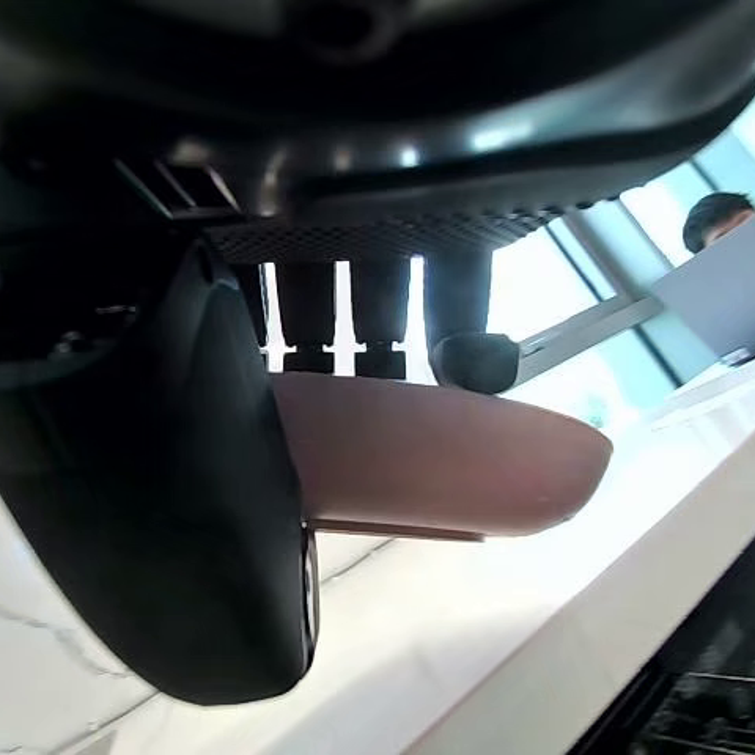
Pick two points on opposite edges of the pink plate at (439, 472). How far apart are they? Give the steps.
Real span ≈ 3.2 cm
Endpoints: (435, 536), (445, 389)
Span in pixels = √((445 - 435)² + (536 - 389)²) = 147 px
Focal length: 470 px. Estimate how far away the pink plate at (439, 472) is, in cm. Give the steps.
Depth = focal length × real span / span in pixels = 470 × 3.2 / 147 = 10.2 cm
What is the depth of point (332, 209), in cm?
6.2
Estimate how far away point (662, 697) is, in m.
0.241
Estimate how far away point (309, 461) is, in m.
0.090
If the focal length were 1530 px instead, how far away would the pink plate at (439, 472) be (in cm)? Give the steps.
Depth = focal length × real span / span in pixels = 1530 × 3.2 / 147 = 33.3 cm
